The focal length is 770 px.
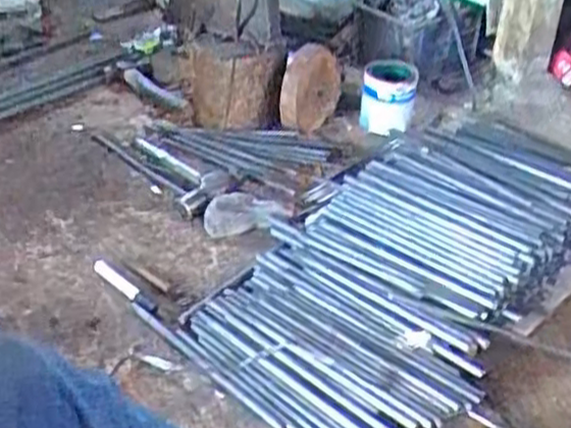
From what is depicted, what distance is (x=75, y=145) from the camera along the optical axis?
1.548m

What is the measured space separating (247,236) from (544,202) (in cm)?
48.1

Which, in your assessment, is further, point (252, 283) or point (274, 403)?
point (252, 283)

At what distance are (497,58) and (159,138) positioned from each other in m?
0.806

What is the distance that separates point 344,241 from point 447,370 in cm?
28.6

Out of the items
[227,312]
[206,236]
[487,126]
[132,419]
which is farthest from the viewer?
[487,126]

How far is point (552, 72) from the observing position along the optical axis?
1.777 metres

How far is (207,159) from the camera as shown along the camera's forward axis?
1464 mm

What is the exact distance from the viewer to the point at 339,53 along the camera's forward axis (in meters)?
1.807

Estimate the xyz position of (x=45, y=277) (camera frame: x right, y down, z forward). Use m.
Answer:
(-0.370, 0.098, 1.188)

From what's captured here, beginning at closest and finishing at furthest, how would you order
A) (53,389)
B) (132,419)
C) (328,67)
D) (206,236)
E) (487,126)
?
1. (53,389)
2. (132,419)
3. (206,236)
4. (328,67)
5. (487,126)

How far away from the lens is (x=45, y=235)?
1.243 m

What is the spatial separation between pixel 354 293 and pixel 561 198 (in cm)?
40.7

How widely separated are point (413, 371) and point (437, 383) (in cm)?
3.5

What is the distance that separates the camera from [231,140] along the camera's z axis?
4.771 feet

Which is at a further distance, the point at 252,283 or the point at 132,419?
the point at 252,283

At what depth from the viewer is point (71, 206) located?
1218 millimetres

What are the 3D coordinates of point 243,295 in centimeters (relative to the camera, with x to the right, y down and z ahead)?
(-6.2, 11.8, 112.0)

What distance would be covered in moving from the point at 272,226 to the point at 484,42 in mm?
822

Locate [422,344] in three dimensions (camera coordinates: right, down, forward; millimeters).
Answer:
(185, 177, 1035)

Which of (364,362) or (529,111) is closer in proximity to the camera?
(364,362)

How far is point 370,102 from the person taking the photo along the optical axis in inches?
59.84

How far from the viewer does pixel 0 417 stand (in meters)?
0.451
